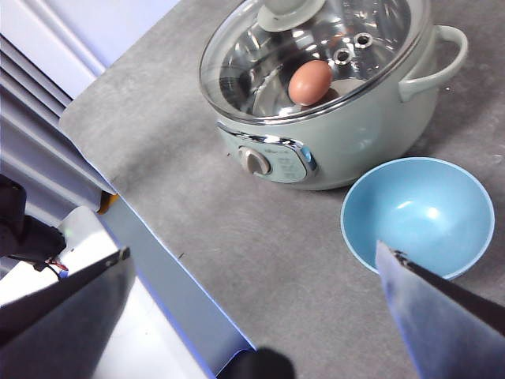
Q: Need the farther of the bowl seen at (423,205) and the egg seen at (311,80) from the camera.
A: egg
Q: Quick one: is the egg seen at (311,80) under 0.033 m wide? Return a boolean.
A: false
